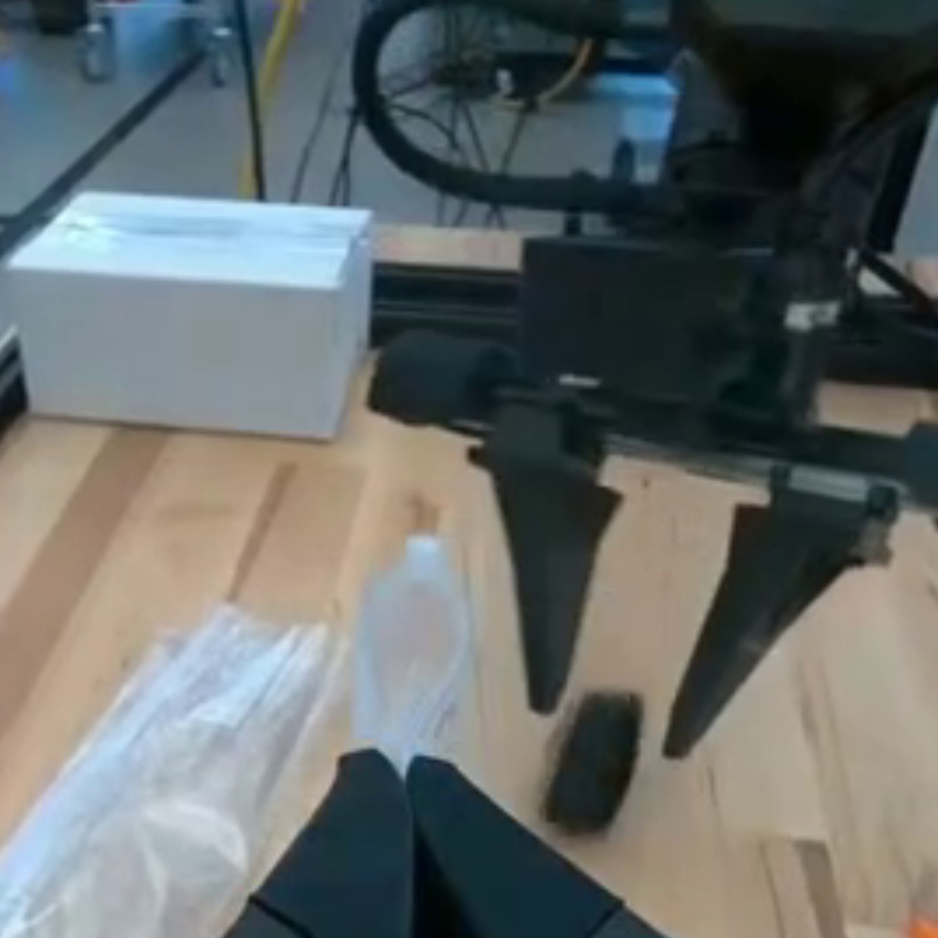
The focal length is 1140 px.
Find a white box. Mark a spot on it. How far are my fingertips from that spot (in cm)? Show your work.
Where the fingertips would meet: at (409, 822), depth: about 11.0 cm
White box: at (190, 299), depth: about 51.9 cm
Ahead = object depth - fingertip depth = 51.9 - 11.0 = 40.9 cm
Right of the fingertips: about -6.2 cm
Down from the fingertips: about -16.8 cm
Straight-line distance = sqrt(ahead^2 + right^2 + down^2) = sqrt(40.9^2 + (-6.2)^2 + (-16.8)^2) = 44.6 cm
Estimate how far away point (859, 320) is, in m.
0.591
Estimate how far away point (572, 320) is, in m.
0.275
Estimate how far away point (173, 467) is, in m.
0.540
